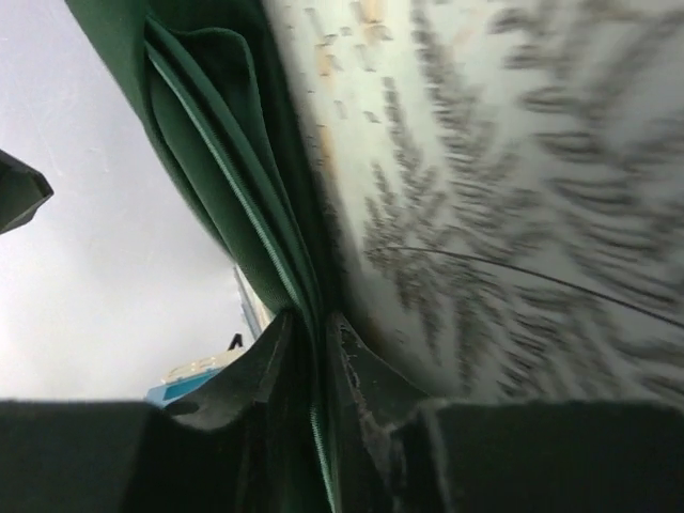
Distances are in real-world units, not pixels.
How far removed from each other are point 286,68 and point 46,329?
30.07 inches

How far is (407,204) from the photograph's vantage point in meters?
0.100

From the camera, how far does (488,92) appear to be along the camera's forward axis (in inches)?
2.60

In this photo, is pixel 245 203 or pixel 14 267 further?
pixel 14 267

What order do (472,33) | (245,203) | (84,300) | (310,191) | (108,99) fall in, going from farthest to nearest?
(84,300), (108,99), (310,191), (245,203), (472,33)

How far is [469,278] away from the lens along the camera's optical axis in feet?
0.277

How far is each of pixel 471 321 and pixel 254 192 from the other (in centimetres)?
7.7

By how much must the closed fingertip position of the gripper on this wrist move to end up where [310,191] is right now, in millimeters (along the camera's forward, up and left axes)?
(11, 42, 0)

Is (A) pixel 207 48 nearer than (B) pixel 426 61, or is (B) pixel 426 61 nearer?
(B) pixel 426 61

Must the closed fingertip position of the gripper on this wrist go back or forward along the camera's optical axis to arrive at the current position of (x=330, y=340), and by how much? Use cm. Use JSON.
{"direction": "back", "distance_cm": 3.3}

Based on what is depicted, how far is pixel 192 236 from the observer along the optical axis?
0.760 meters

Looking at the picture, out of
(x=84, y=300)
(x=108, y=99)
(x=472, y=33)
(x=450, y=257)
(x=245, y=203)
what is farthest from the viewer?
(x=84, y=300)

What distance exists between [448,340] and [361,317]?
59mm

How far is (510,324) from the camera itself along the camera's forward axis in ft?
0.252

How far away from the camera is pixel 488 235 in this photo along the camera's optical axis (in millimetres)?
75

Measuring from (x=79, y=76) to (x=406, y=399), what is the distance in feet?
2.270

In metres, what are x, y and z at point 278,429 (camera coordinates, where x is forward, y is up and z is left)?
(0.089, -0.034, 0.012)

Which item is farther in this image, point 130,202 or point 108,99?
point 130,202

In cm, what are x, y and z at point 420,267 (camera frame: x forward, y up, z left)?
(10.2, -0.2, -1.7)

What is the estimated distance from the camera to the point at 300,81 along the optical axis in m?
0.144

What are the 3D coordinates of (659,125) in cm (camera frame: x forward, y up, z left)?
(4.5, 1.2, -3.0)

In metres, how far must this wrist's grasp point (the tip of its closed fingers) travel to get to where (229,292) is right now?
0.715

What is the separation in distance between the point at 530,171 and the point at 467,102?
0.052 feet

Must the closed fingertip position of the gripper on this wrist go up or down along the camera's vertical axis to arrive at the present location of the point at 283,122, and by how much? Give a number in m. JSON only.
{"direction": "up", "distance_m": 0.065}

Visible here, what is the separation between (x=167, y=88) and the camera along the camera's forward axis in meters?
0.141

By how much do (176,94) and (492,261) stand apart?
0.106m

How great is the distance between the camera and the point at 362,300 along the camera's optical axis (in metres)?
0.149
